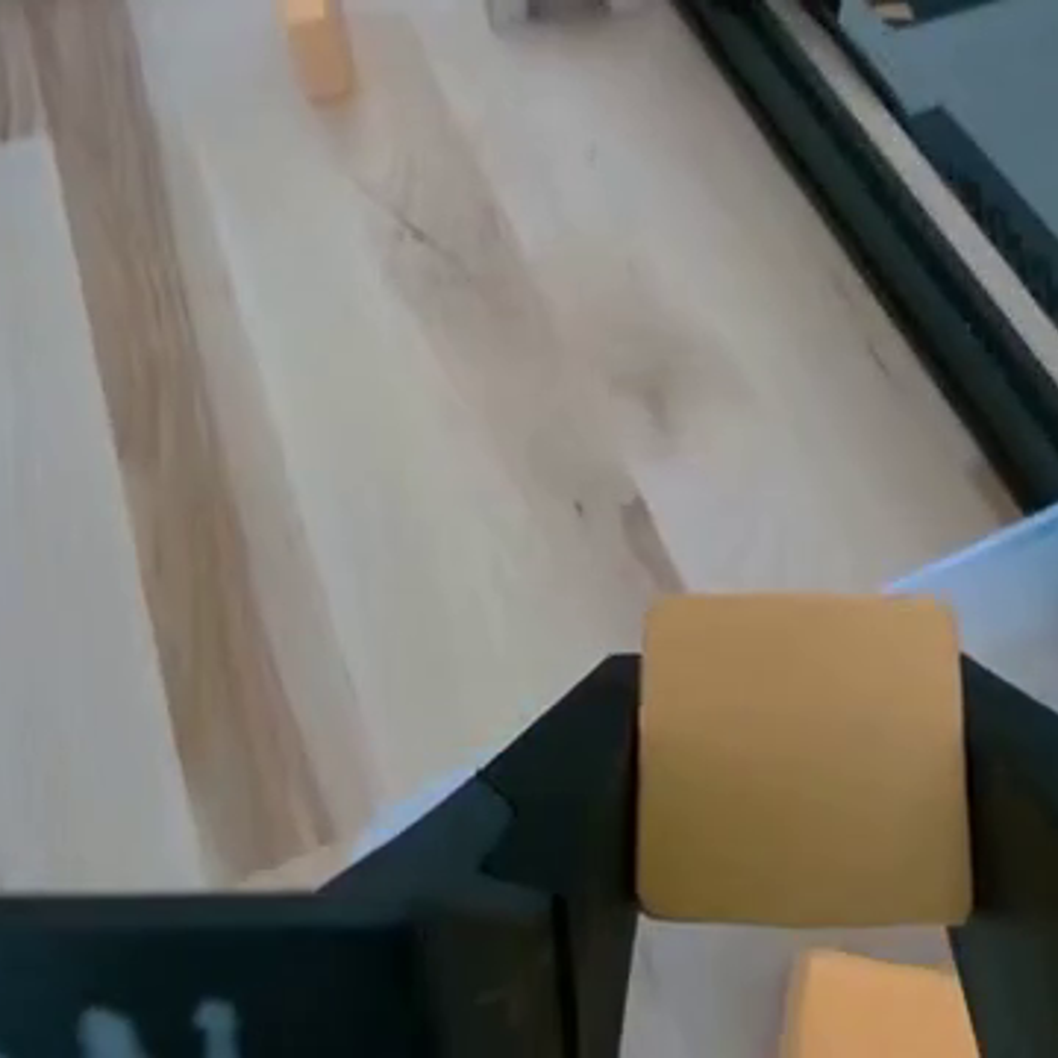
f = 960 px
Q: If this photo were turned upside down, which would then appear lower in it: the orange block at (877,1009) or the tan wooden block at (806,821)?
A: The tan wooden block
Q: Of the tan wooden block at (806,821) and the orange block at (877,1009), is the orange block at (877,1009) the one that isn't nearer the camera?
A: Yes
